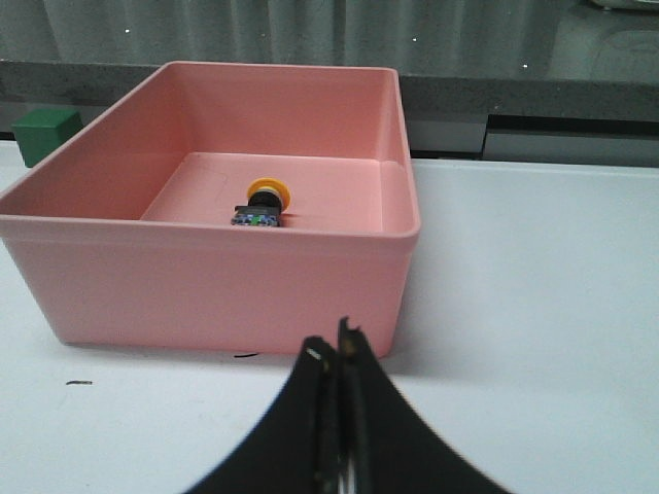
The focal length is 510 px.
Query: Which is closer to the gripper's jaws: the pink bin at (221, 257), or the button at (262, 204)?
Result: the pink bin
